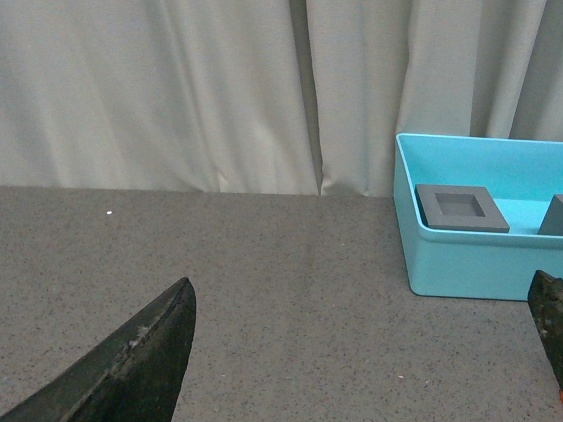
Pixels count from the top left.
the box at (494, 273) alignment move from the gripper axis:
right: 0.180 m / down: 0.204 m
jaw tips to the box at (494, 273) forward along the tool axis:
0.262 m
